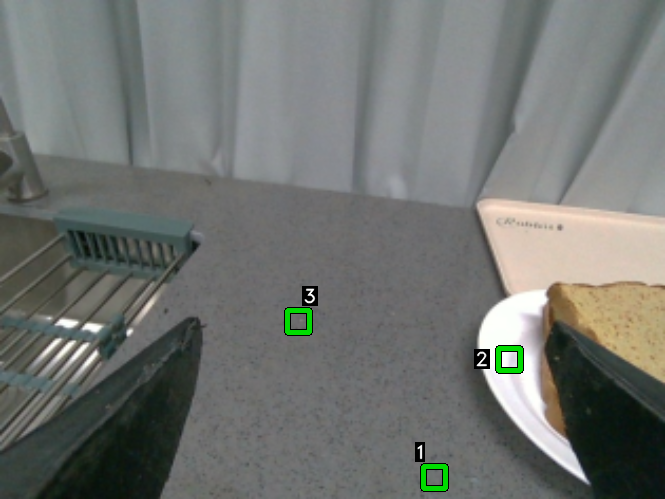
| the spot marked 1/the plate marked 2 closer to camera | spot marked 1 |
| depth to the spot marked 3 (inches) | 16.7 |
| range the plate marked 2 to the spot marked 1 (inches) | 5.4 |
